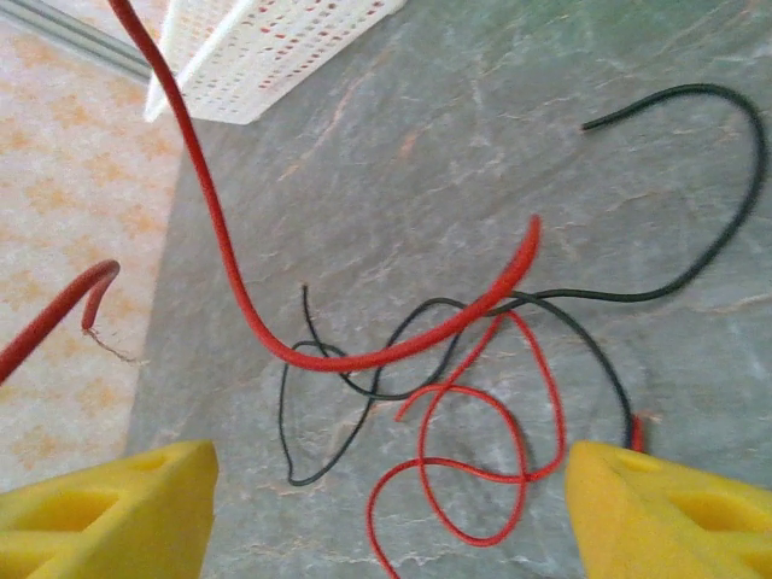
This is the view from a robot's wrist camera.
Break down the path from the hand to the white basket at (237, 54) into its three gripper-frame parts. [cm] Don't use digits.
thirteen centimetres left, seven centimetres up, thirty-seven centimetres forward

